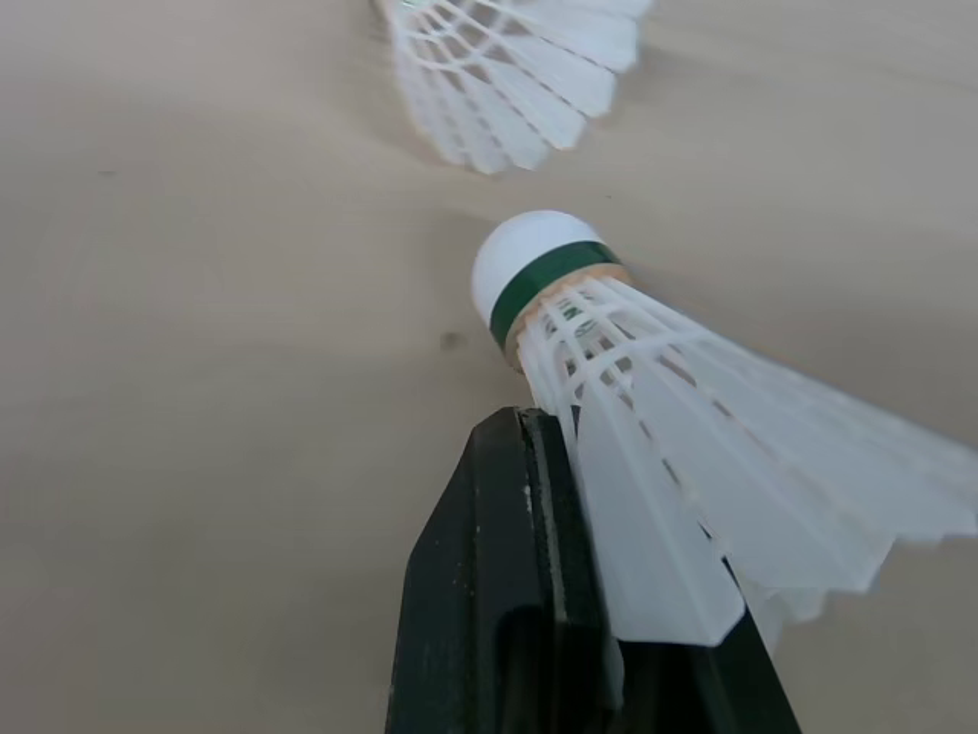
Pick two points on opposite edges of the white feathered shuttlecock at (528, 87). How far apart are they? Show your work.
Real span ~ 4.9 cm
Edge pixels: (401, 87), (615, 87)
Apparent span = 615 - 401 = 214 px
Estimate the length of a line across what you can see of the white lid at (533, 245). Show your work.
Real span ~ 2.2 cm
Edge pixels: (472, 290), (574, 217)
Apparent span = sqrt((574 - 472)**2 + (290 - 217)**2) = 125 px
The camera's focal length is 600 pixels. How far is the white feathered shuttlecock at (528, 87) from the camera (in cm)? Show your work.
Distance from the camera = focal length * real span / apparent span = 600 * 4.9 / 214 = 13.7 cm
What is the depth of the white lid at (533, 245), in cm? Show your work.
Distance from the camera = focal length * real span / apparent span = 600 * 2.2 / 125 = 10.6 cm
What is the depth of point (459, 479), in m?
0.07
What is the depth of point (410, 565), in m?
0.06
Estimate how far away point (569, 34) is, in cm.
13.5
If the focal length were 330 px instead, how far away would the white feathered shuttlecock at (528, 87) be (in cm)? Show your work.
Distance from the camera = focal length * real span / apparent span = 330 * 4.9 / 214 = 7.6 cm
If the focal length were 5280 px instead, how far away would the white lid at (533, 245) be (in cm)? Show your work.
Distance from the camera = focal length * real span / apparent span = 5280 * 2.2 / 125 = 92.9 cm
